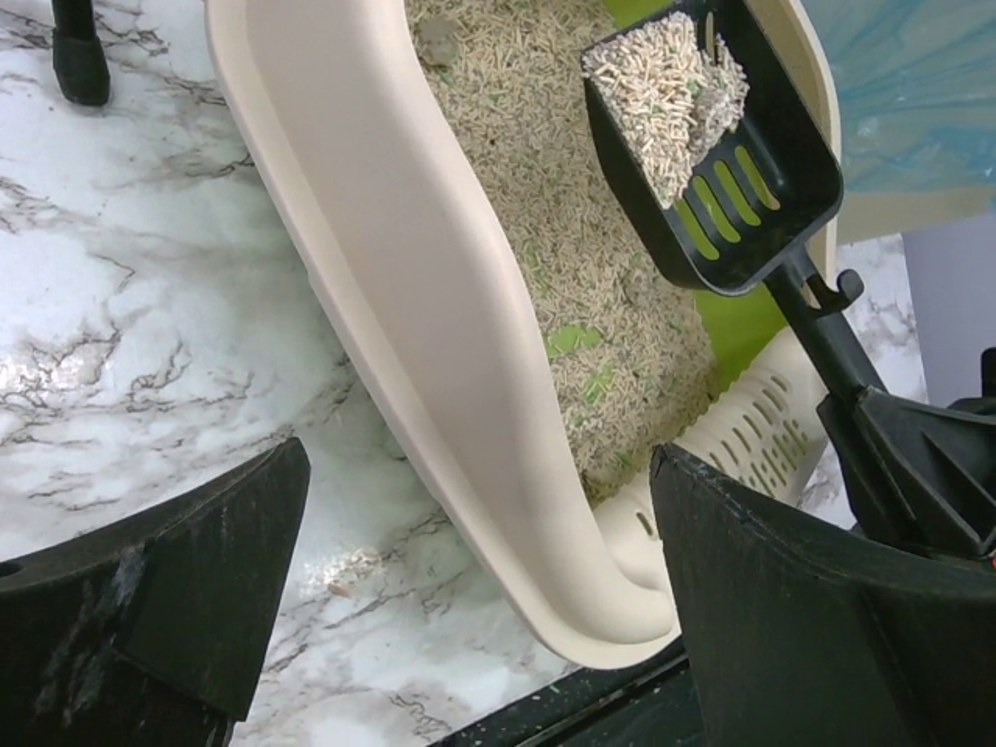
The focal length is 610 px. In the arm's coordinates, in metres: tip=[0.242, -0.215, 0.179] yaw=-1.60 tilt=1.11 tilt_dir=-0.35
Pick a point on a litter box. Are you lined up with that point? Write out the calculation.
Litter box: pixel (368, 175)
Spot straight below the gripper: (298, 461)
Offset right in the picture ≈ -0.013 m, ignoring height (the point only appears right of the landing spot because of the viewpoint)
Offset up in the picture ≈ 0.092 m
Picture right, in the arm's axes = (cos(yaw), sin(yaw)) = (cos(-1.60), sin(-1.60)) = (-0.029, -1.000)
Picture up, in the arm's axes = (-sin(yaw), cos(yaw)) = (1.000, -0.029)
Move = offset right × picture right + offset up × picture up = -0.013 × (-0.029, -1.000) + 0.092 × (1.000, -0.029) = (0.092, 0.010) m
Target = tip + move = (0.242, -0.215) + (0.092, 0.010) = (0.334, -0.205) m
Distance to move = √(0.092² + 0.010²) = 0.093 m
Lined up (within 0.02 m)? 0.093 ≥ 0.02, so no
